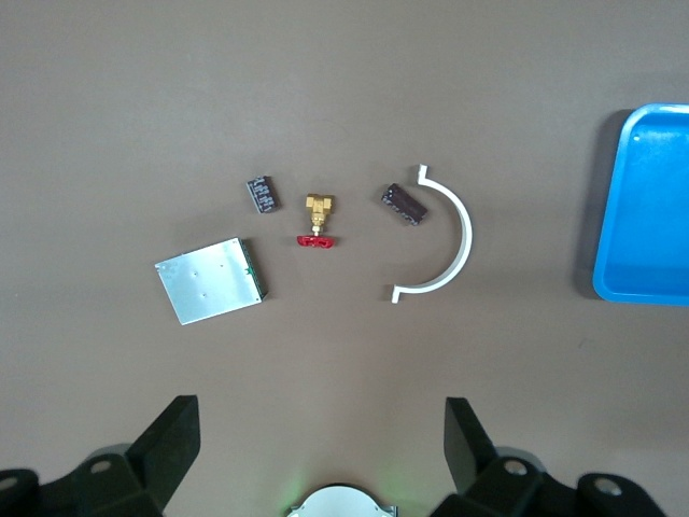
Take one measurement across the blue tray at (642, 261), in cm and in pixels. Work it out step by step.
True span ≈ 25.9 cm
Opposite edges: (641, 108), (641, 302)
Span in pixels = 302 - 108 = 194 px
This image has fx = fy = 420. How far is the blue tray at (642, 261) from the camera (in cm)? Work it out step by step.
Distance from the camera = focal length · true span / span in pixels = 420 · 25.9 / 194 = 56.1 cm
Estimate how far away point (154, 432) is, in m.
0.12
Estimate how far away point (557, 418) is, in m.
0.67
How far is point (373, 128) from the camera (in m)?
0.57
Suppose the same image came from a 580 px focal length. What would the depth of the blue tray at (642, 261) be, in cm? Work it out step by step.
Distance from the camera = focal length · true span / span in pixels = 580 · 25.9 / 194 = 77.4 cm
